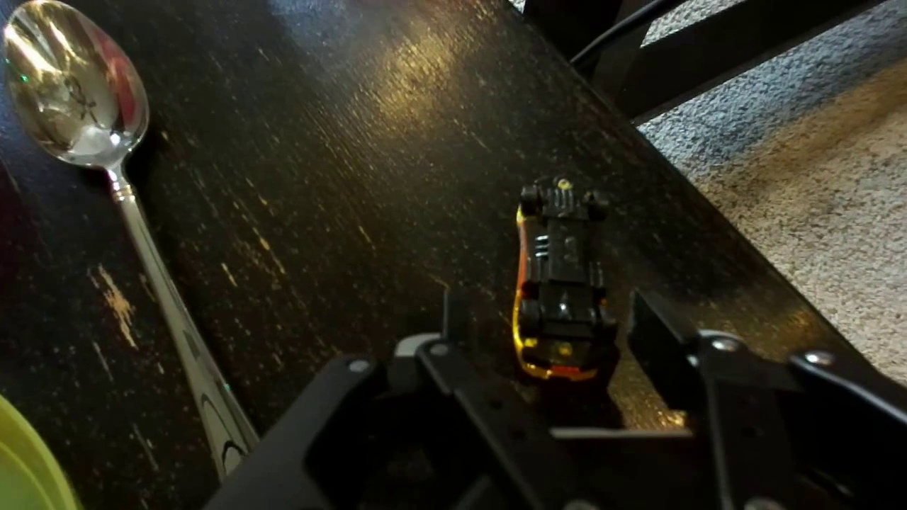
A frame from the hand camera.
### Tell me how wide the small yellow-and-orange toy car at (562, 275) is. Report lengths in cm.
approx. 2.8 cm

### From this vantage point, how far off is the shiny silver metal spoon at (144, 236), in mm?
approx. 177 mm

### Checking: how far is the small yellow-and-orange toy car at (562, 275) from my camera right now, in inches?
approx. 6.5 in

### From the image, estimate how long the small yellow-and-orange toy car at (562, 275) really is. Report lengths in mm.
approx. 72 mm

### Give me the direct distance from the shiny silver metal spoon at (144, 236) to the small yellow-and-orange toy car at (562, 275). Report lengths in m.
approx. 0.141 m

